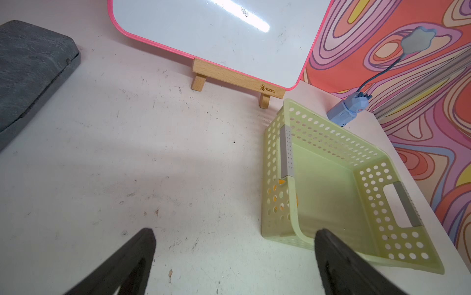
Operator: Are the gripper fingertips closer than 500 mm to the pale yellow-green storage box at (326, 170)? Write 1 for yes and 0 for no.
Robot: 1
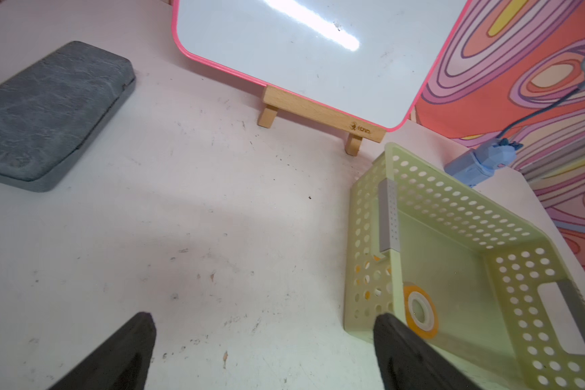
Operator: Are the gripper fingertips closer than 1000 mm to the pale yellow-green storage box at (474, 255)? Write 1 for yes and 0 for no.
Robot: 1
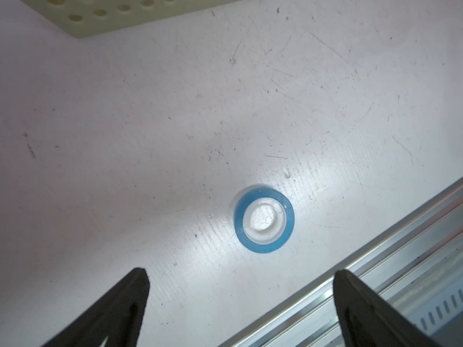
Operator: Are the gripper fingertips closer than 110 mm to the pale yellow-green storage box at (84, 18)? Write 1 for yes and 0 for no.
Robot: 0
